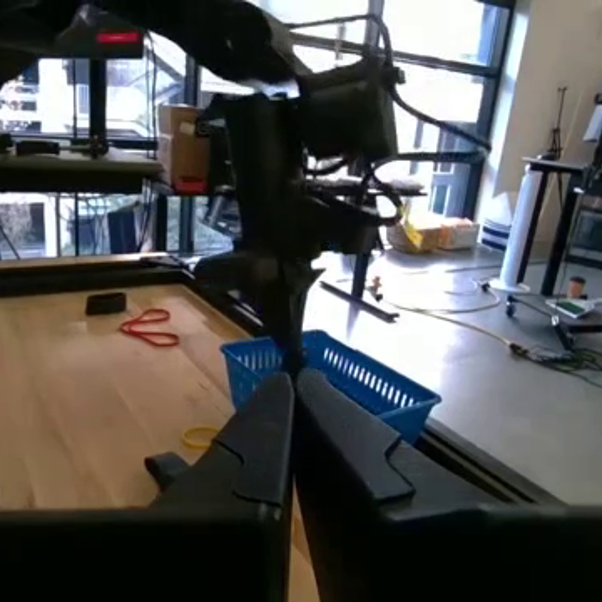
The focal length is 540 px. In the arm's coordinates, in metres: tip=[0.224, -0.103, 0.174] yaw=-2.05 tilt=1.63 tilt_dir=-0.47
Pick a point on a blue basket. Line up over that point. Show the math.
Blue basket: pixel (367, 387)
Going straight down, the gripper lands: below the image
Offset right in the image ≈ 0.105 m
Offset up in the image ≈ 0.323 m
Image right, in the arm's axes = (cos(yaw), sin(yaw)) = (cos(-2.05), sin(-2.05)) = (-0.461, -0.887)
Image up, in the arm's axes = (-sin(yaw), cos(yaw)) = (0.887, -0.461)
Move = offset right · image right + offset up · image up = 0.105 · (-0.461, -0.887) + 0.323 · (0.887, -0.461) = (0.238, -0.242) m
Goal = tip + move = (0.224, -0.103) + (0.238, -0.242) = (0.462, -0.345) m
Length of the move = √(0.238² + (-0.242)²) = 0.339 m
Lined up already (within 0.02 m)? 0.339 ≥ 0.02, so no
